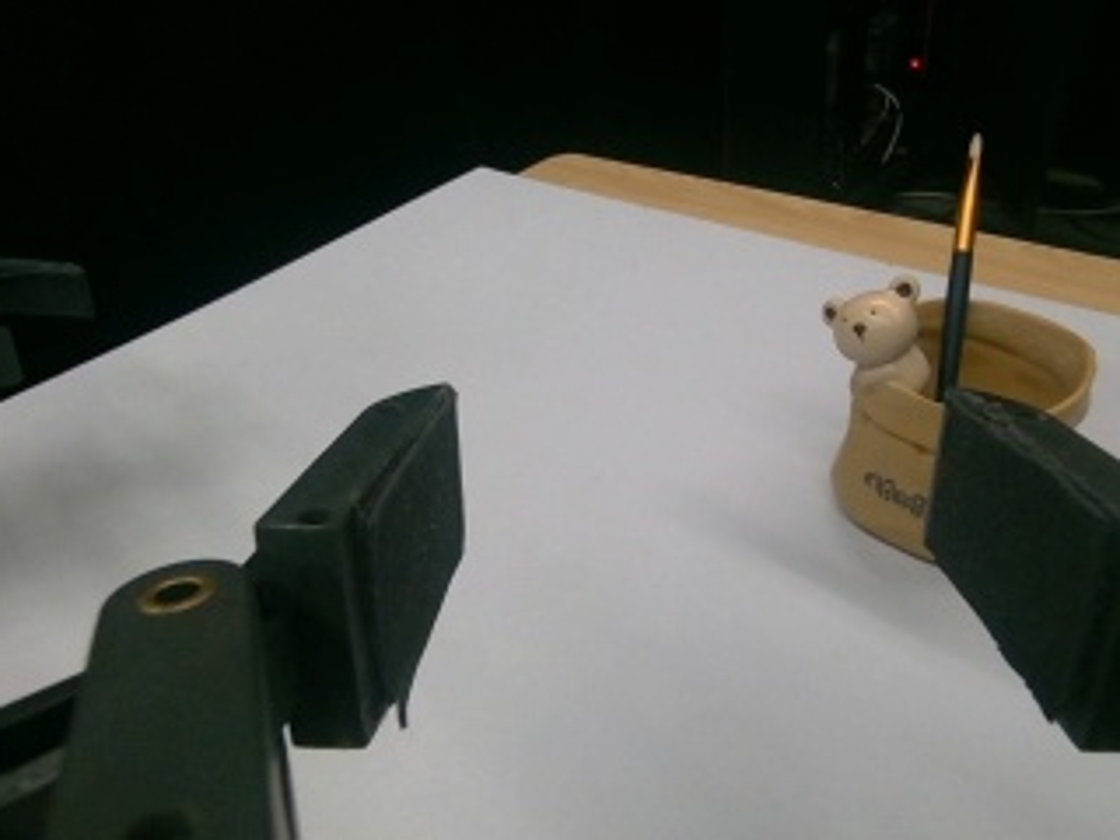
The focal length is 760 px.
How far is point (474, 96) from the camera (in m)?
1.19
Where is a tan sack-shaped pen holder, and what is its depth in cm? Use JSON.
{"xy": [1027, 358], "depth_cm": 28.3}
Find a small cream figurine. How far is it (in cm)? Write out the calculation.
Position in the image: (869, 320)
Edge pixels: (870, 292), (881, 382)
Size in the image = sqrt((881 - 870)^2 + (382 - 292)^2) = 91 px
Real size ≈ 3.1 cm
Distance from the camera = focal length * real size / size in the image = 760 * 3.1 / 91 = 25.9 cm
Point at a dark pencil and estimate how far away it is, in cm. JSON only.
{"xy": [960, 281], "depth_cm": 27.4}
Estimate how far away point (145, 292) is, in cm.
90.5
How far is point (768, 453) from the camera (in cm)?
35.4
